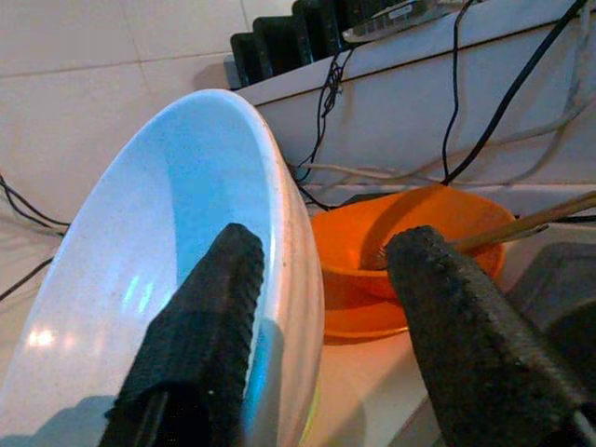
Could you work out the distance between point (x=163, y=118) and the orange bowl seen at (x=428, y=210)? 312 mm
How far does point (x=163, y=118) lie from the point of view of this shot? 162 mm
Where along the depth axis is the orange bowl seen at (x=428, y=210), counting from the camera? 400 mm
